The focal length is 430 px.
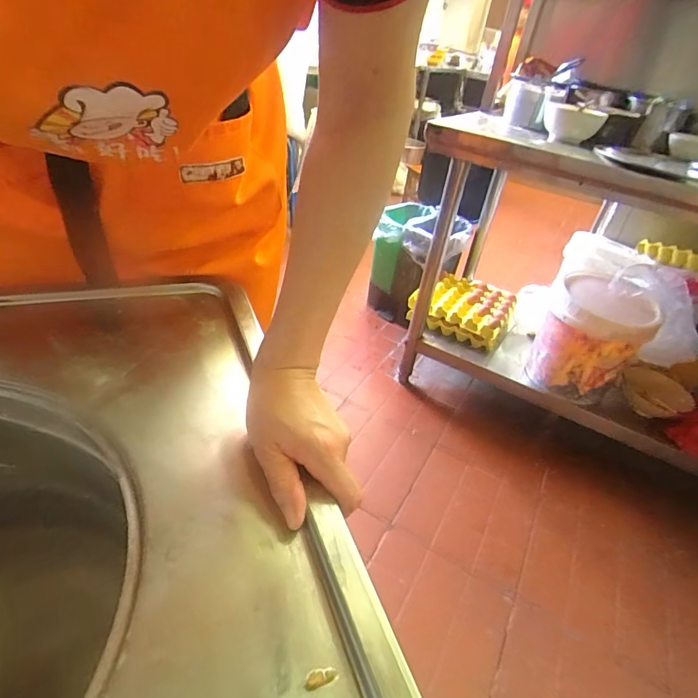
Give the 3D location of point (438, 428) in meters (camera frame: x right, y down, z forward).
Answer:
(0.257, 0.230, 1.249)

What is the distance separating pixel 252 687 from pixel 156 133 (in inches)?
12.92

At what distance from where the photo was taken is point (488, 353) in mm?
1301

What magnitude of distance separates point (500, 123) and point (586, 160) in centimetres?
24.9

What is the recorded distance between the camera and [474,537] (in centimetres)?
98.4

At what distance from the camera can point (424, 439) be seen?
1241mm

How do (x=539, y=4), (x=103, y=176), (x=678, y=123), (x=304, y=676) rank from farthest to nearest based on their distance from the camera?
(x=539, y=4) > (x=678, y=123) > (x=103, y=176) > (x=304, y=676)

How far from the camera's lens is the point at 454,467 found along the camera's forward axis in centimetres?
115.6

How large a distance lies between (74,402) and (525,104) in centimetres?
114.2

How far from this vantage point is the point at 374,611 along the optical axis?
0.802ft

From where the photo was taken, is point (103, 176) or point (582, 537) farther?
point (582, 537)

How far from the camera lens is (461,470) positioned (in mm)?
1149

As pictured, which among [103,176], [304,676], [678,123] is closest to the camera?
[304,676]

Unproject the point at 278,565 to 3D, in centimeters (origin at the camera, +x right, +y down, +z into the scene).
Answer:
(-4.4, 13.5, 26.9)

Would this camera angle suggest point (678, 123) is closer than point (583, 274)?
Yes

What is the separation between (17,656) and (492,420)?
119.1cm

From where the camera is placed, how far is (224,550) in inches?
10.70

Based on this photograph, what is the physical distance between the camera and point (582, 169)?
38.49 inches

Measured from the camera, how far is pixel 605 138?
3.545 ft

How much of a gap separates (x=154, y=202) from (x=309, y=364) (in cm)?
23.5

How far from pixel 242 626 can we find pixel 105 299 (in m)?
0.365

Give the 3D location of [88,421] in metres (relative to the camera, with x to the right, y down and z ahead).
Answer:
(-0.207, 0.058, 0.344)

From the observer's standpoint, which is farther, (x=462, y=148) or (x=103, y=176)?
(x=462, y=148)
